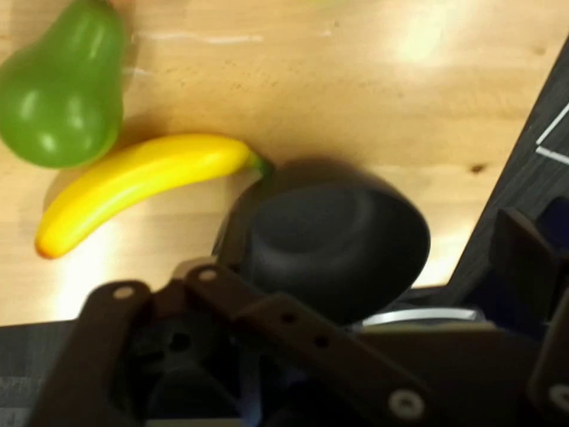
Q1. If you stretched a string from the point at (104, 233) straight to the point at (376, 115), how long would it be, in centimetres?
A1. 23.8

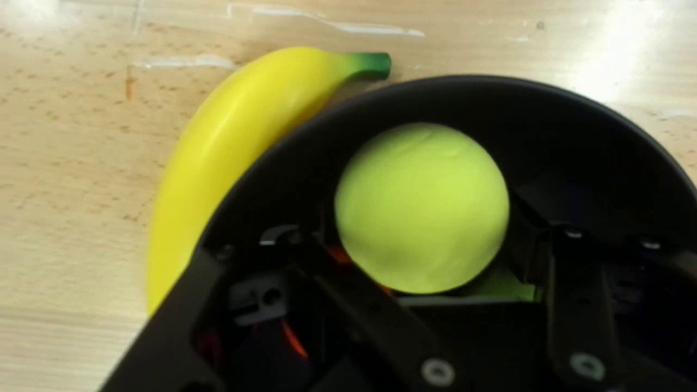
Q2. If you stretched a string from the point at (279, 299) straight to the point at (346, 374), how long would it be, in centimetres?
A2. 3.8

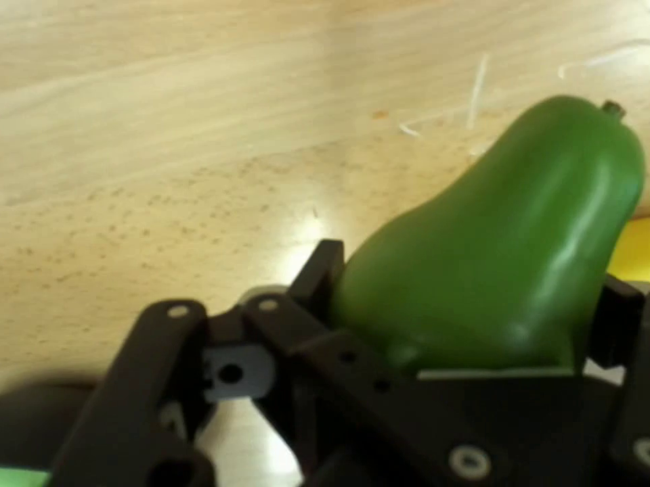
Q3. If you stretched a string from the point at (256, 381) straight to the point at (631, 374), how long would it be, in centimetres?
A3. 7.5

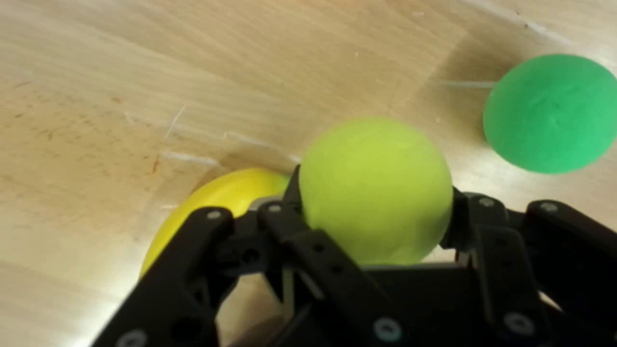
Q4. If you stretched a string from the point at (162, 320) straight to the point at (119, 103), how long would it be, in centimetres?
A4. 20.0

